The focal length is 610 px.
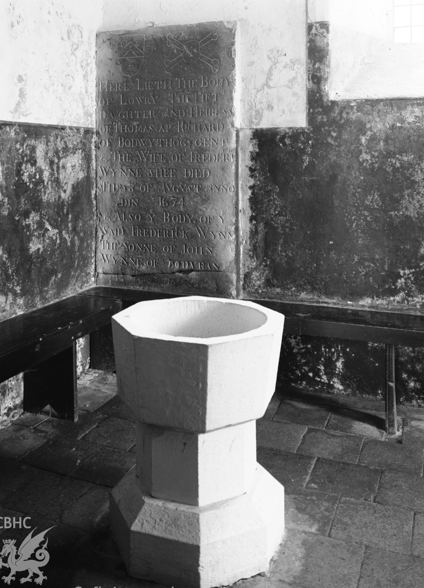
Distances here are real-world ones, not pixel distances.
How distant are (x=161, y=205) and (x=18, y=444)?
6.30 feet

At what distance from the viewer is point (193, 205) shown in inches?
171

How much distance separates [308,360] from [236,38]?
7.48 feet

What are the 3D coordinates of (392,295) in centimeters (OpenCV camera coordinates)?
(121, 1, 407)

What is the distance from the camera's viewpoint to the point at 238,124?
13.8 feet

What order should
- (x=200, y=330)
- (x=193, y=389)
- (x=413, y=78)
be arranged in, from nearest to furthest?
(x=193, y=389) → (x=200, y=330) → (x=413, y=78)

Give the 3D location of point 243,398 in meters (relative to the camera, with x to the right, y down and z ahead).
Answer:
(0.12, 0.40, 2.31)

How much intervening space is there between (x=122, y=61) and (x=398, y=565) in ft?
12.0

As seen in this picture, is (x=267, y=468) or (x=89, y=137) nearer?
(x=267, y=468)

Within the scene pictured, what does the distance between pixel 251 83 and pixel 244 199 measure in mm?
791

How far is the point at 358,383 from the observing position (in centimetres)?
423

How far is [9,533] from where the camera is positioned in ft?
8.84

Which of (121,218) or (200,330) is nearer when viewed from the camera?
(200,330)

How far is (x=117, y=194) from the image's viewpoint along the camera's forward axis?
4508 mm

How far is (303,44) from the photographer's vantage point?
4.03 metres

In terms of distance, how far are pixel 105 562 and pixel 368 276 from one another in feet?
8.27

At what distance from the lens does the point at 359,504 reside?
9.63ft

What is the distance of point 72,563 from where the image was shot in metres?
2.48

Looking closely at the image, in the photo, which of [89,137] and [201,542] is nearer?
[201,542]

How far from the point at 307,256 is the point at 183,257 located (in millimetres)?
902

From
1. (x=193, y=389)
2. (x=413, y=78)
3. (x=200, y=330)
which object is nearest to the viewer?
(x=193, y=389)

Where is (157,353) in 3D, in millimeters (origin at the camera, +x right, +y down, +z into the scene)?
(-201, 221, 2246)

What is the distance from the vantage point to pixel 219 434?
2.38m
